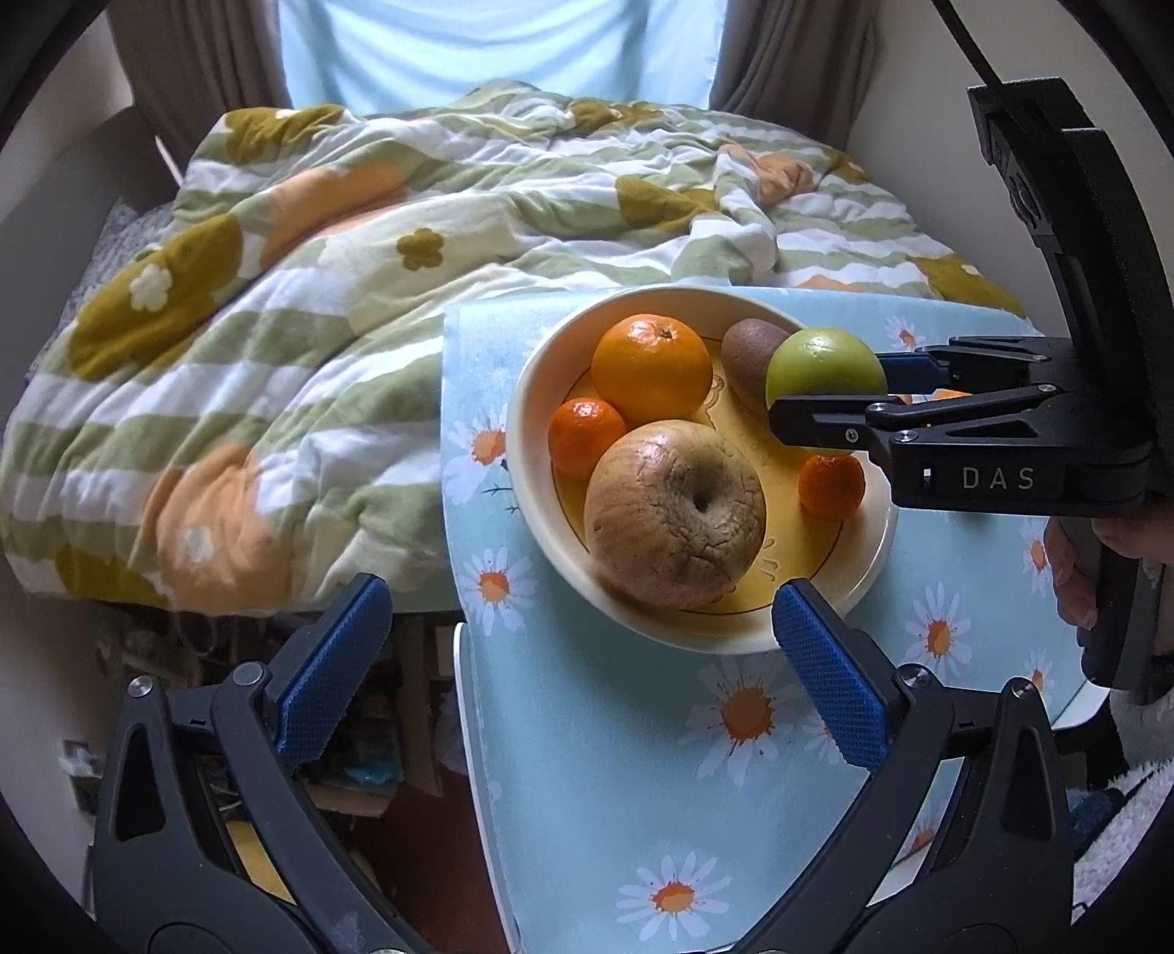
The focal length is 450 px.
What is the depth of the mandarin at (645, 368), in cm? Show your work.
Physical size ~ 5.8 cm
Endpoints: (592, 377), (710, 358)
Size in pixels = sqrt((710 - 592)**2 + (377 - 358)**2) = 120 px
Depth = focal length * physical size / size in pixels = 450 * 5.8 / 120 = 21.8 cm
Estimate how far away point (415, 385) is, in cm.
40.4
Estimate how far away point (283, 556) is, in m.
0.39
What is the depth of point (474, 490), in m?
0.22
